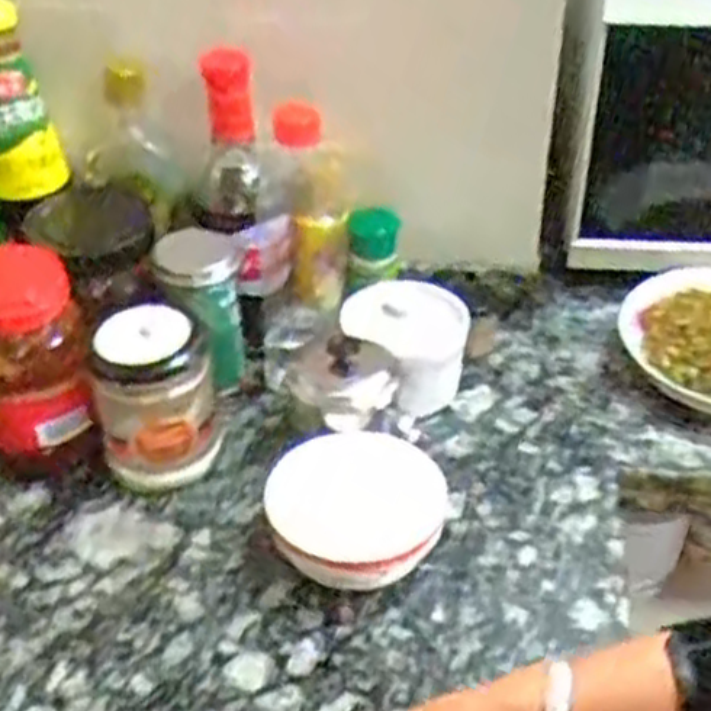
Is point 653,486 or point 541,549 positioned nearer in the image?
point 541,549

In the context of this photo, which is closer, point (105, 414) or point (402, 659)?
point (402, 659)

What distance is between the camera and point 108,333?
2.384 ft

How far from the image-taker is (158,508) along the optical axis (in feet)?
2.508

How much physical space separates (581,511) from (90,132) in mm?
482

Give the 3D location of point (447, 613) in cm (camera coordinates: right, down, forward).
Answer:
(6.1, 17.0, 68.3)

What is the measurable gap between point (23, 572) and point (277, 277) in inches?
11.78

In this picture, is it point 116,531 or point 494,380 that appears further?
point 494,380

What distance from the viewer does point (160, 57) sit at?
0.807 meters

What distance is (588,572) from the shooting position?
2.316 ft

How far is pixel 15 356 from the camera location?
74.1 cm

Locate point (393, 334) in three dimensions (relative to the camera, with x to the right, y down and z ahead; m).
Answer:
(0.030, -0.016, 0.813)

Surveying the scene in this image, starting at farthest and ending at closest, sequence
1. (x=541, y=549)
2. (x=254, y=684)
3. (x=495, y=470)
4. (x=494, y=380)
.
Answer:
1. (x=494, y=380)
2. (x=495, y=470)
3. (x=541, y=549)
4. (x=254, y=684)

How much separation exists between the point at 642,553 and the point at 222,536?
566 millimetres

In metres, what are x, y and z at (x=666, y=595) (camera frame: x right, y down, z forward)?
(0.348, 0.269, 1.151)

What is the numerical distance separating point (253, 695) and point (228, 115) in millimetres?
426

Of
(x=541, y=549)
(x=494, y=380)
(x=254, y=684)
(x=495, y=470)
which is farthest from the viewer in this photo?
(x=494, y=380)

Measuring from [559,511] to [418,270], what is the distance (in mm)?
282

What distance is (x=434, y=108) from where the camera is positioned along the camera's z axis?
3.534 feet

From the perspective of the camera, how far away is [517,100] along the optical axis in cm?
98.4

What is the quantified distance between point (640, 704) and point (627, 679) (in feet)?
0.037

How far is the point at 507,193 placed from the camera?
1.094 metres

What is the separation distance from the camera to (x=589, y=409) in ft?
2.826
